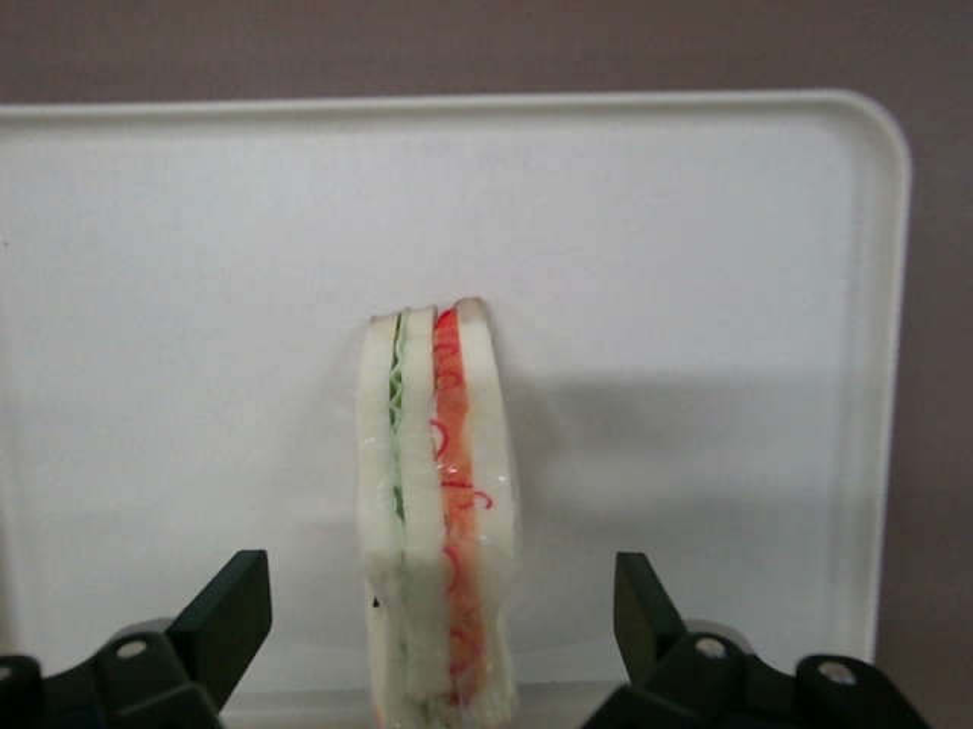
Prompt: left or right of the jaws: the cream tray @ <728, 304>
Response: Looks like right.

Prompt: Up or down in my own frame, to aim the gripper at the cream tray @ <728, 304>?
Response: You'd move up.

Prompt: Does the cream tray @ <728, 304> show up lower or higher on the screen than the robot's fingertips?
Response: In the shot, the cream tray @ <728, 304> appears higher than the robot's fingertips.

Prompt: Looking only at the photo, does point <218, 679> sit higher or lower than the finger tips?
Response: Point <218, 679> is lower in the photo.

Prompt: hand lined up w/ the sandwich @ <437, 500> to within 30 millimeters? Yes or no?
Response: Yes

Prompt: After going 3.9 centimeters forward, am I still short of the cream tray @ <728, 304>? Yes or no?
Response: Yes

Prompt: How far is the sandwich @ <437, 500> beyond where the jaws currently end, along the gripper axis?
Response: It's 1.8 centimeters.

